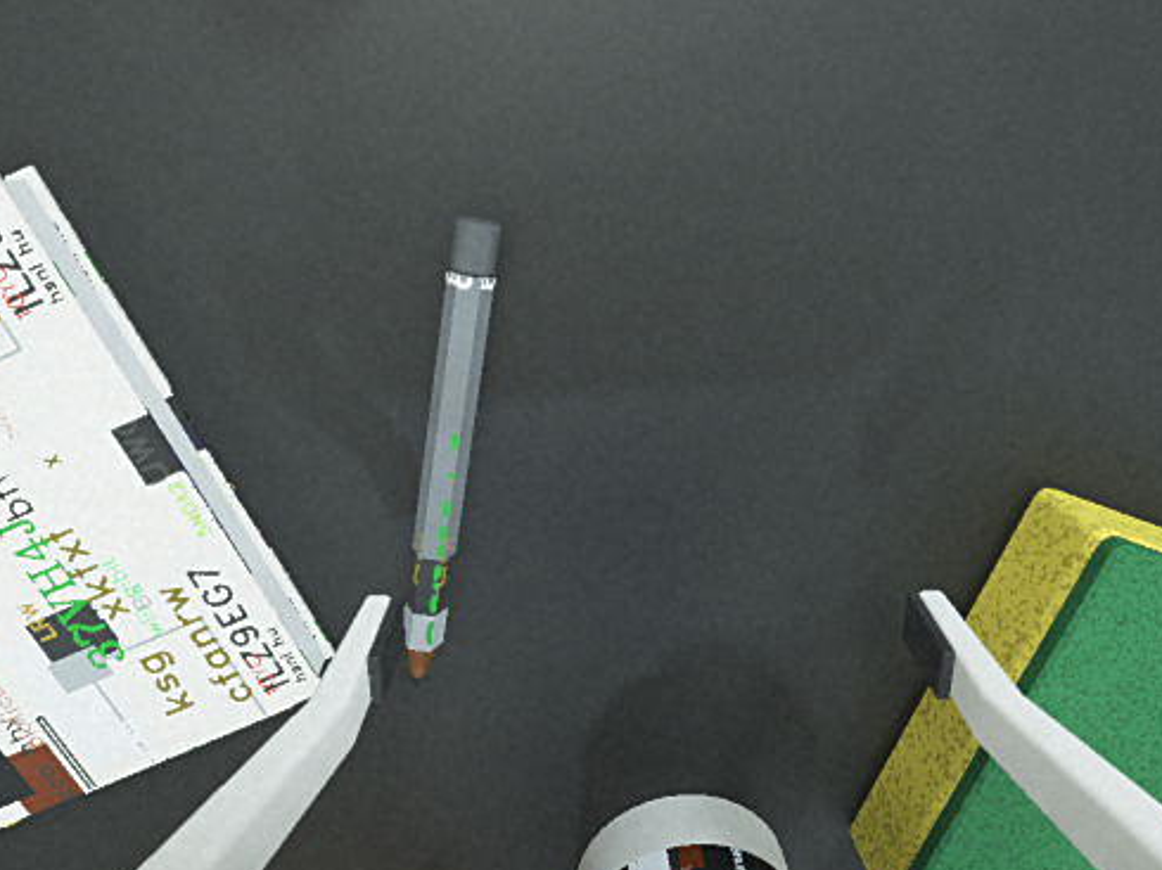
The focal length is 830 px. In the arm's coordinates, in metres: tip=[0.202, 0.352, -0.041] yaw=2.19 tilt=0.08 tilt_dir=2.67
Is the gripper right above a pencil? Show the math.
Pencil: pixel (449, 435)
Where the gripper would land: (636, 537)
Error right in the image ≈ -0.040 m
Error up in the image ≈ 0.030 m
Image right, in the arm's axes = (cos(yaw), sin(yaw)) = (cos(2.19), sin(2.19)) = (-0.580, 0.814)
Image up, in the arm's axes = (-sin(yaw), cos(yaw)) = (-0.814, -0.580)
Move = error right * image right + error up * image up = -0.040 * (-0.580, 0.814) + 0.030 * (-0.814, -0.580) = (-0.001, -0.050) m
New position = tip + move = (0.202, 0.352) + (-0.001, -0.050) = (0.201, 0.302) m
Distance to move = sqrt((-0.001)^2 + (-0.050)^2) = 0.050 m
Lined up (within 0.02 m)? 0.050 >= 0.02, so no
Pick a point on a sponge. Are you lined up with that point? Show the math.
Sponge: pixel (1129, 688)
Where the gripper would land: (636, 537)
Error right in the image ≈ 0.101 m
Error up in the image ≈ -0.023 m
Image right, in the arm's axes = (cos(yaw), sin(yaw)) = (cos(2.19), sin(2.19)) = (-0.580, 0.814)
Image up, in the arm's axes = (-sin(yaw), cos(yaw)) = (-0.814, -0.580)
Move = error right * image right + error up * image up = 0.101 * (-0.580, 0.814) + (-0.023) * (-0.814, -0.580) = (-0.040, 0.096) m
New position = tip + move = (0.202, 0.352) + (-0.040, 0.096) = (0.162, 0.448) m
Distance to move = sqrt((-0.040)^2 + 0.096^2) = 0.104 m
Lined up (within 0.02 m)? 0.104 >= 0.02, so no
